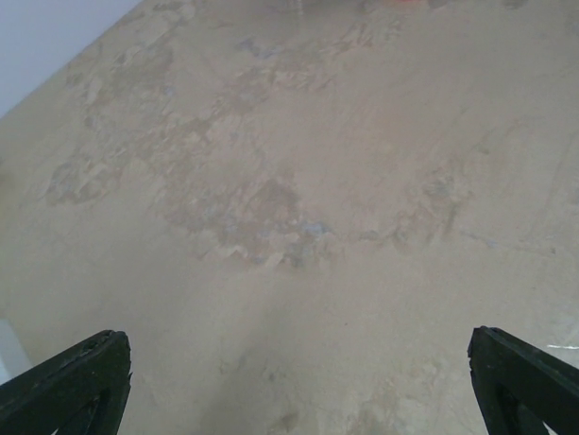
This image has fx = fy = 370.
Q: please estimate depth for the point at x=289, y=270
In inches, please.
A: 11.2 inches
Q: Give me the depth of the point at x=92, y=134. In inches, please.
A: 16.2 inches
Q: Checking: how far is the point at x=163, y=128 from my camera right now? In inches, please.
A: 15.7 inches
